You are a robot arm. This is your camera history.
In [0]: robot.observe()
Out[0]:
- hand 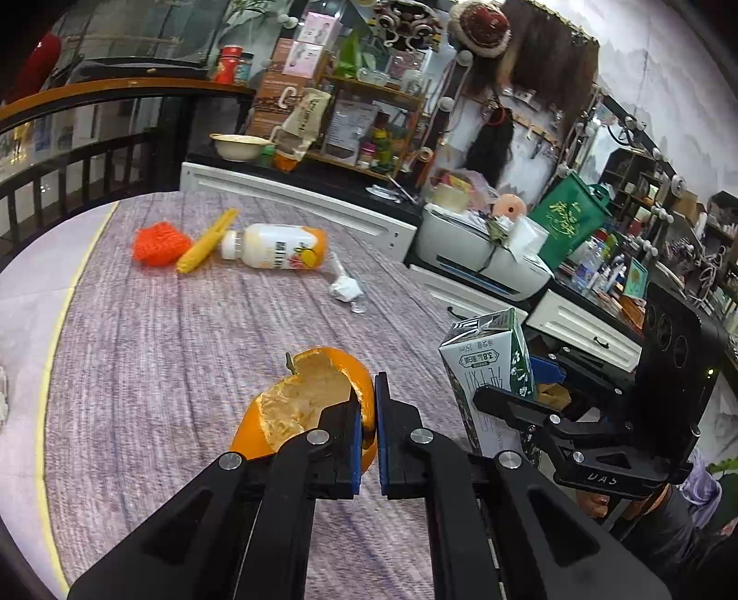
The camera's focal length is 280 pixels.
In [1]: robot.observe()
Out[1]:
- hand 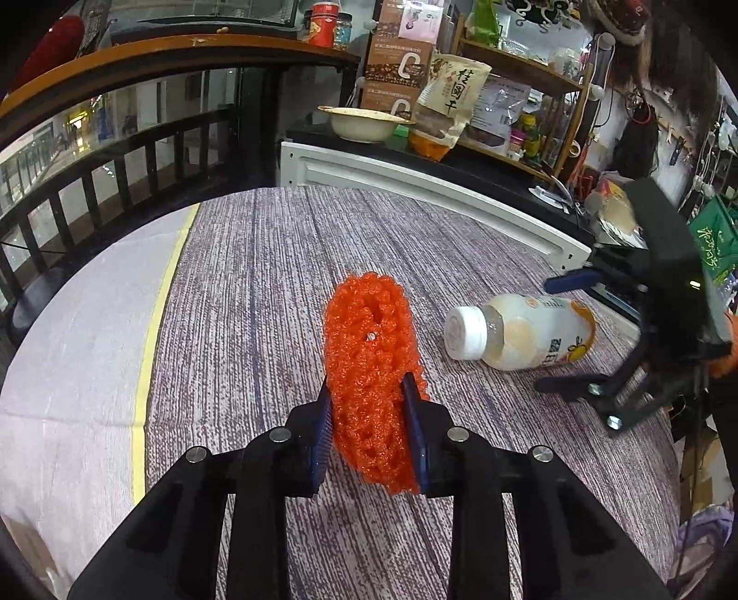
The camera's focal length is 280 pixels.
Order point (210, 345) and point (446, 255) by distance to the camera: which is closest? Point (210, 345)
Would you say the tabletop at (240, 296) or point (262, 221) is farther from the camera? Point (262, 221)
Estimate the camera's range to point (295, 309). 23.1 centimeters
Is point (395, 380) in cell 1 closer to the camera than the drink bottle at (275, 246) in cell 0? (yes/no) Yes
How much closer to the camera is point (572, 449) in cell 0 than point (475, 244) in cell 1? 26.8 centimeters
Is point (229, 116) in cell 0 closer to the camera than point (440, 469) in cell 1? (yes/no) No
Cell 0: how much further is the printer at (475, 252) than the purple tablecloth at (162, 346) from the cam 49.2 centimeters
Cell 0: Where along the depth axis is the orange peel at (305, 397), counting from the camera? 10.4 centimeters
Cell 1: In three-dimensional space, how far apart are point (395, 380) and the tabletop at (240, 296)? 17.6 centimeters
